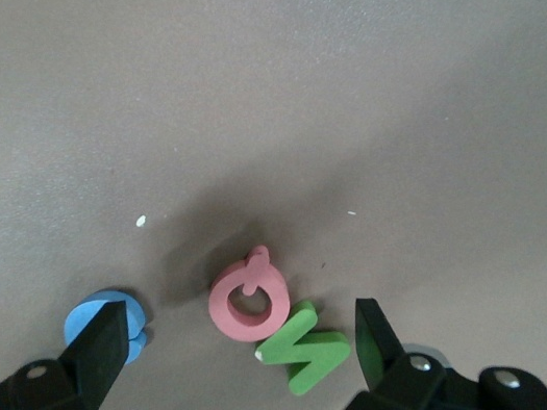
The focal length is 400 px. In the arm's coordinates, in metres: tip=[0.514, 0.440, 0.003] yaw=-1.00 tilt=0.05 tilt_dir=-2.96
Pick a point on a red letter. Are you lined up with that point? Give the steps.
Red letter: pixel (247, 299)
Going straight down, the gripper lands at: (242, 299)
Offset right in the picture ≈ 0.002 m
Offset up in the picture ≈ 0.000 m
Picture right, in the arm's axes = (cos(yaw), sin(yaw)) = (cos(-1.00), sin(-1.00)) = (0.540, -0.841)
Picture up, in the arm's axes = (-sin(yaw), cos(yaw)) = (0.841, 0.540)
Move = offset right × picture right + offset up × picture up = 0.002 × (0.540, -0.841) + 0.000 × (0.841, 0.540) = (0.001, -0.002) m
New position = tip + move = (0.514, 0.440) + (0.001, -0.002) = (0.515, 0.438) m
Distance to move = √(0.001² + (-0.002)²) = 0.002 m
Lined up (within 0.02 m)? 0.002 < 0.02, so yes
